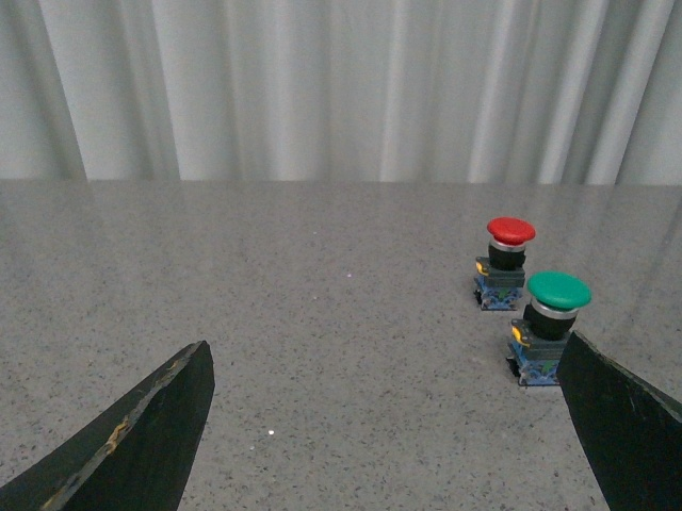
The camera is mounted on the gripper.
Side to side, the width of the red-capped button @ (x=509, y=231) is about 3.6 cm.
